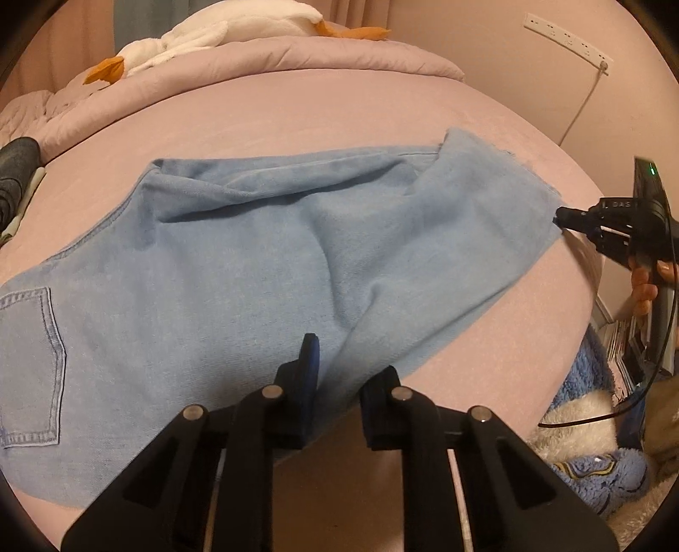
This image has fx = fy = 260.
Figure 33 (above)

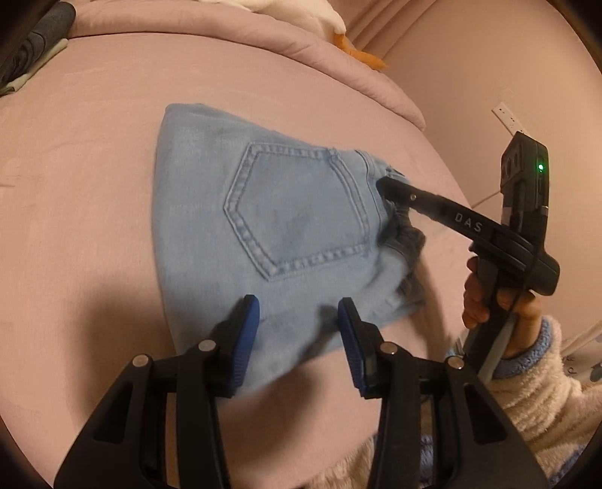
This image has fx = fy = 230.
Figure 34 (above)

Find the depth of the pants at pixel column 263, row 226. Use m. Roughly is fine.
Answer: I'd say 0.14 meters.
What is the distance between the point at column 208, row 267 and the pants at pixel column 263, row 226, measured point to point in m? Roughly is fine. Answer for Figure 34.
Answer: It's about 0.04 meters.
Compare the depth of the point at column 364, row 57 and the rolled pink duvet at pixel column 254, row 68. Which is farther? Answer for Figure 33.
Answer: Looks like the point at column 364, row 57.
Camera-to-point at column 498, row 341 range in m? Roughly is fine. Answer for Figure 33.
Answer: Approximately 0.13 meters.
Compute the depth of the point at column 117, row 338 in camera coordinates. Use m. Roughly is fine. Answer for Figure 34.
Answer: The camera is 0.08 meters from the point at column 117, row 338.
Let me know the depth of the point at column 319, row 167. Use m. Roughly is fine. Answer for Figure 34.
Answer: About 0.17 meters.
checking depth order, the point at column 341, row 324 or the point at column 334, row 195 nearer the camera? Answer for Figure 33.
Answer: I'd say the point at column 341, row 324.
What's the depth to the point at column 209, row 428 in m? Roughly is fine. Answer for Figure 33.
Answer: About 0.06 meters from the camera.
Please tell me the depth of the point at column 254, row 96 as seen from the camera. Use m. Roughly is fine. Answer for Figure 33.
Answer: Roughly 0.29 meters.
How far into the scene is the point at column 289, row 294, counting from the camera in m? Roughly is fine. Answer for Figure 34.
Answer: 0.14 meters or so.
